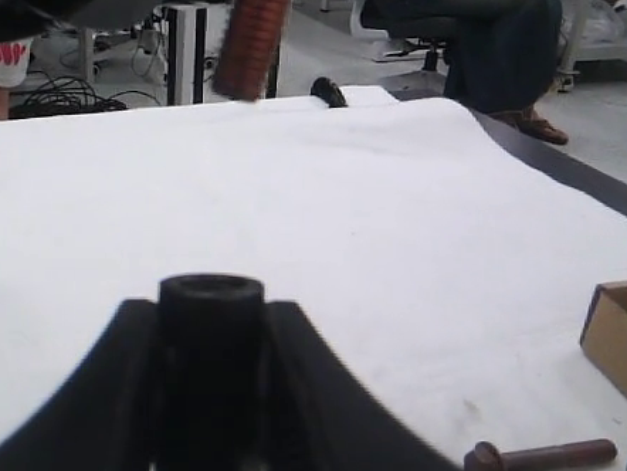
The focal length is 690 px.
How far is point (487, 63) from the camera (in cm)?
248.6
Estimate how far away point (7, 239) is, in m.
0.460
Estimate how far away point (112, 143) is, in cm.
61.5
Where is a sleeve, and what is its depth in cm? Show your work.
Location: (207, 403)
Edges: (159, 390), (263, 394)
Apparent span = √((263 - 159)² + (394 - 390)²) = 104 px
Actual span ≈ 1.6 cm
Distance from the camera = focal length × actual span / apparent span = 690 × 1.6 / 104 = 10.6 cm
